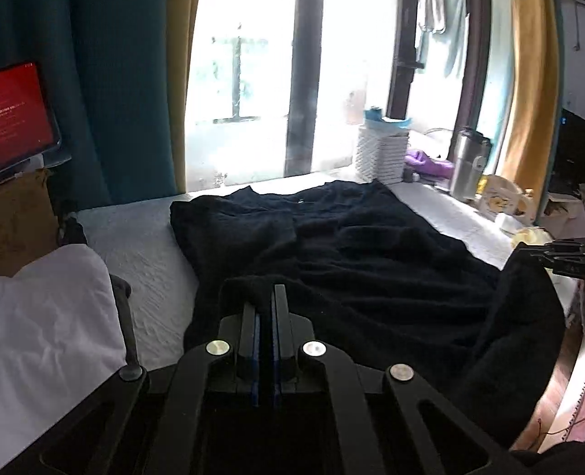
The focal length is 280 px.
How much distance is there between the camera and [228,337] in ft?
0.286

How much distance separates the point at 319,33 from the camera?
511 mm

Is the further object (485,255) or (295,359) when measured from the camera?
(485,255)

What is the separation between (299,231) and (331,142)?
39.0 centimetres

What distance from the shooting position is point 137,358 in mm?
217

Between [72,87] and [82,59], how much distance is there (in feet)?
0.145

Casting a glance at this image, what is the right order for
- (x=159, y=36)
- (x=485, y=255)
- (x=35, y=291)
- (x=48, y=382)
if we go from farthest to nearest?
(x=485, y=255)
(x=159, y=36)
(x=35, y=291)
(x=48, y=382)

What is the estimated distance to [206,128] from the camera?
1.752ft

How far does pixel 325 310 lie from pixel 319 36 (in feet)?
1.892

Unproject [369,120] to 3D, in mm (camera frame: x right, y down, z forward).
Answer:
(166, -241, 538)

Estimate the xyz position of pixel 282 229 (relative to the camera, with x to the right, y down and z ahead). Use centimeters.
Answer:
(-1.4, -1.1, 40.1)

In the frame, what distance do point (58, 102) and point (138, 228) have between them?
241 mm

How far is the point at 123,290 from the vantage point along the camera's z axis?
0.872 feet

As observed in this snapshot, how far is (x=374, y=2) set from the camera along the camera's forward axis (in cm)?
51.9

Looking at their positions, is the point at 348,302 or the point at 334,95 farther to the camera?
the point at 334,95

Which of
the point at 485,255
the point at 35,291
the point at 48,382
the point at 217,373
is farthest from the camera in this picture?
the point at 485,255

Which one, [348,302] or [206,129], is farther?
[206,129]

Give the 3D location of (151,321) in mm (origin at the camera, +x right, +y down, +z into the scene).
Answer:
(-149, 92, 265)

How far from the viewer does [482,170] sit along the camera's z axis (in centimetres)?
50.5

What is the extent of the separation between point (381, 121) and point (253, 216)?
13.30 inches

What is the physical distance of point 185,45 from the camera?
0.317 m

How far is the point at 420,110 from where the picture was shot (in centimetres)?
197.1

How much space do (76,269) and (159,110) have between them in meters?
0.265
